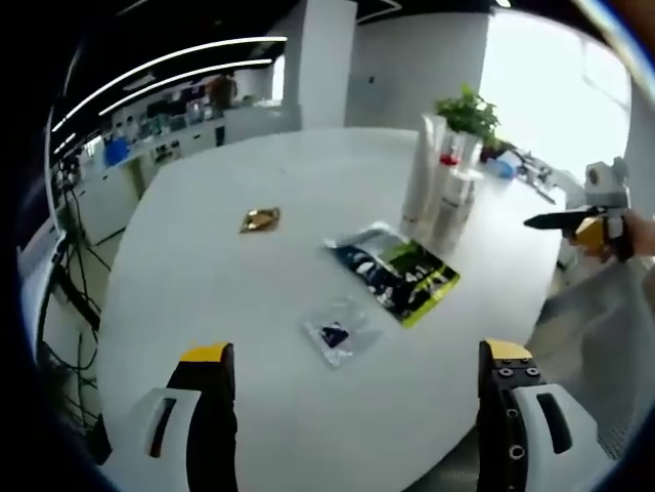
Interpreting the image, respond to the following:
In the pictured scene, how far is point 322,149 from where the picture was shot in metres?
0.68

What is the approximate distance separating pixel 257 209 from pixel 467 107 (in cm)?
99.6

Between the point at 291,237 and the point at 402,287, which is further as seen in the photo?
the point at 291,237

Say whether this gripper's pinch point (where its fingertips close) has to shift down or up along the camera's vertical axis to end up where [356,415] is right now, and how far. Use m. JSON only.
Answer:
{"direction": "down", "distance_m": 0.084}

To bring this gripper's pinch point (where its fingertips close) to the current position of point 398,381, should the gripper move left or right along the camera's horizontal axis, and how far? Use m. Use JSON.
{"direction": "right", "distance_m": 0.048}

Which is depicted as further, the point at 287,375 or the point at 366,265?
the point at 366,265

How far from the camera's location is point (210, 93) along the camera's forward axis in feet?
7.77

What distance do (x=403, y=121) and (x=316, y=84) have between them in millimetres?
1208

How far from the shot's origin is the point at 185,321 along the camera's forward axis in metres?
0.19

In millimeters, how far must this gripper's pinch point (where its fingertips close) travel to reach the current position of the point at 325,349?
78

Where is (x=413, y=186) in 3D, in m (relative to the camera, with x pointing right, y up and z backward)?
(0.088, 0.089, -0.274)

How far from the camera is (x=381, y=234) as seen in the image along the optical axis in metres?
0.32

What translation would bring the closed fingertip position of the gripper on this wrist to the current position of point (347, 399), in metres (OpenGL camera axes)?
(0.002, -0.074, -0.030)

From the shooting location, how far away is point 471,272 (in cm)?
28.0

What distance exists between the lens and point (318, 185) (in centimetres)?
45.0

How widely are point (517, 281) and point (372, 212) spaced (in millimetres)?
278

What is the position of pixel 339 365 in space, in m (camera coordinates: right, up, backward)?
(-0.008, -0.102, -0.178)

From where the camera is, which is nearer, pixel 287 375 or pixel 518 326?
pixel 287 375

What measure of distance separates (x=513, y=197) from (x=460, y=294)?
1.888ft

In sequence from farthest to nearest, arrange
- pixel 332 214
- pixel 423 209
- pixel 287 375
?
pixel 332 214
pixel 423 209
pixel 287 375

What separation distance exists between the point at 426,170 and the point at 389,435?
0.954 feet

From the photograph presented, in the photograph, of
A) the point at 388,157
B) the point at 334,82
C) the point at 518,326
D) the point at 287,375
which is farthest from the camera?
the point at 334,82

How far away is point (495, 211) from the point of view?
0.45 meters

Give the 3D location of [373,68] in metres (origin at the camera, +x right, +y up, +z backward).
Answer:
(0.343, 2.591, -2.227)

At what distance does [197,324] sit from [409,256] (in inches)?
11.00

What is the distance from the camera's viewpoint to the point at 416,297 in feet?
0.78

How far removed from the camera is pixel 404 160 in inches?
25.82
